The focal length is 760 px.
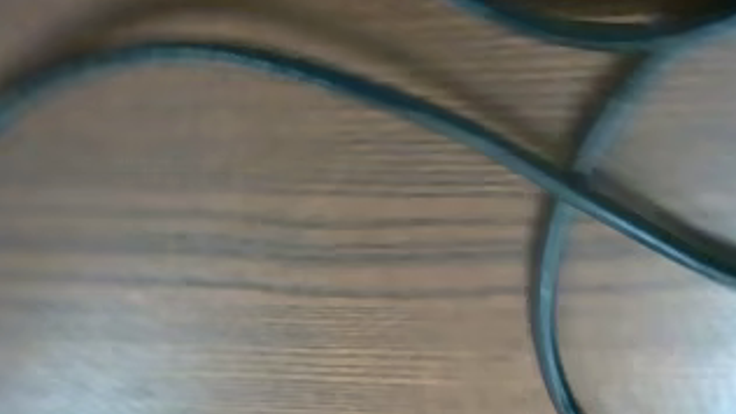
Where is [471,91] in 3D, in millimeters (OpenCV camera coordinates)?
(24, -26, 170)

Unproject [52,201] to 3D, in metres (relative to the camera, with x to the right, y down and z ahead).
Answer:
(-0.082, -0.001, 0.213)

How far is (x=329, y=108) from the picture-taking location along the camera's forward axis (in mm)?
181

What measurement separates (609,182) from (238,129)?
8.9 centimetres

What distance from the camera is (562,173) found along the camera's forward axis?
0.171 meters

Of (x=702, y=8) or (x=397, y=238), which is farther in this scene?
(x=397, y=238)

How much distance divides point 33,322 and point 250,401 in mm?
67

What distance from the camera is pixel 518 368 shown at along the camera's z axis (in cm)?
19.5

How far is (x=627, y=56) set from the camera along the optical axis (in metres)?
0.158

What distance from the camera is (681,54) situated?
15.5cm

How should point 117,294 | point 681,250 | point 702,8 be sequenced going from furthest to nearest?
point 117,294 → point 681,250 → point 702,8

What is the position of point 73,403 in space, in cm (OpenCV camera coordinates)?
(-8.9, 6.1, 24.2)

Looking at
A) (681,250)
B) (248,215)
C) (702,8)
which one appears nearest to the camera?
(702,8)

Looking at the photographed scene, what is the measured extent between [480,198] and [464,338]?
1.56 inches

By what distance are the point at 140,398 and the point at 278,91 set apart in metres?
0.109

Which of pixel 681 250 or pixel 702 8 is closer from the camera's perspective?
pixel 702 8

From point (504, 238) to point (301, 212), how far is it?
0.051 metres

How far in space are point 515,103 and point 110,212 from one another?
11.0 centimetres

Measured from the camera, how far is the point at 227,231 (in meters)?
0.202

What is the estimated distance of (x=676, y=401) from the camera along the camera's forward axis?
0.186 metres

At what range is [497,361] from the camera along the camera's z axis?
0.196m

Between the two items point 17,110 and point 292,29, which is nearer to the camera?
point 292,29

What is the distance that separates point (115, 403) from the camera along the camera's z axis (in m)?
0.237
